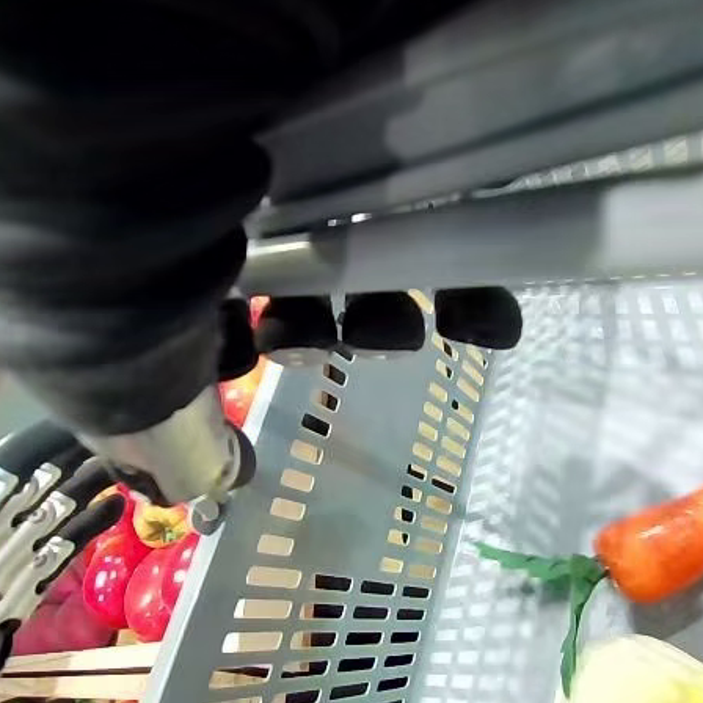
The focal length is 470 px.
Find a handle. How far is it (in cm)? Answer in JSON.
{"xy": [513, 244], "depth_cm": 6.9}
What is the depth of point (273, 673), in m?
0.195
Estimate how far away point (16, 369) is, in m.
0.062
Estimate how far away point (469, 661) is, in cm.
25.9
